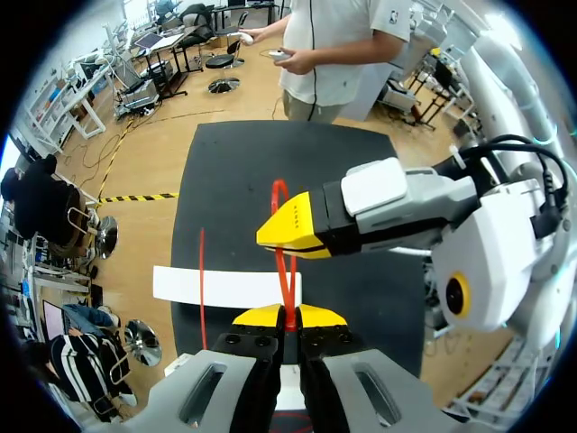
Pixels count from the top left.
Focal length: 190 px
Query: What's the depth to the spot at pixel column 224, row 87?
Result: Approx. 163.9 cm
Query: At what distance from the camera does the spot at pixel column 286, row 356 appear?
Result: Approx. 36.1 cm
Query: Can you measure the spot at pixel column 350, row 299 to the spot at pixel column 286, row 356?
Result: Approx. 20.6 cm
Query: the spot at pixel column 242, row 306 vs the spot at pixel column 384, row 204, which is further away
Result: The spot at pixel column 242, row 306
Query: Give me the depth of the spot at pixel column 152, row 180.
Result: Approx. 124.3 cm
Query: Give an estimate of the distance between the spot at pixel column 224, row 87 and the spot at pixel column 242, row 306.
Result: Approx. 224.0 cm
